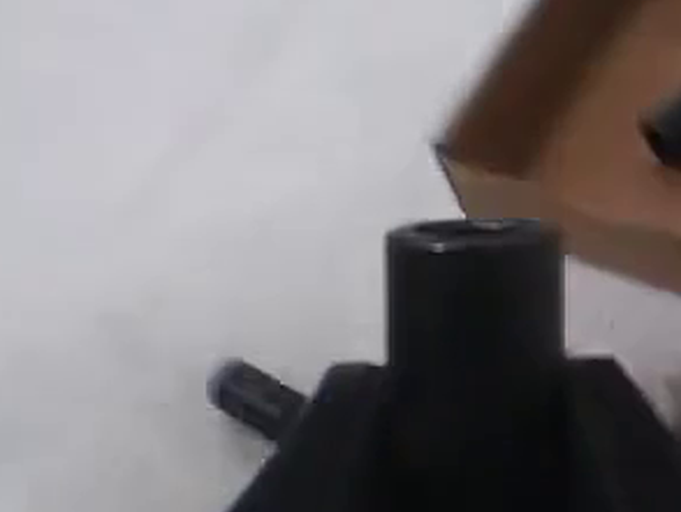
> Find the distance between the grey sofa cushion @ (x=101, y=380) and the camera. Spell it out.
No grey sofa cushion in this image
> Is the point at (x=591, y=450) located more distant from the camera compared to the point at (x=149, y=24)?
No
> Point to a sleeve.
(x=471, y=297)
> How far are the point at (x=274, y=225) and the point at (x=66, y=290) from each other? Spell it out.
Nine centimetres
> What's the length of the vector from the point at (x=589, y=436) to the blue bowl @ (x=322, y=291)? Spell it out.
No blue bowl in this image
